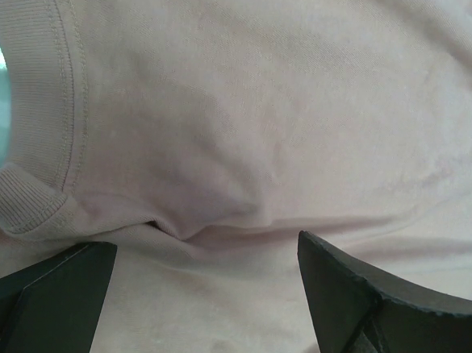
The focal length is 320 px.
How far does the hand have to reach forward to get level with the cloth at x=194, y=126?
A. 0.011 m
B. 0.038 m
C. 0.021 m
B.
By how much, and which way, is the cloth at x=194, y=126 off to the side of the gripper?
left by 0.004 m
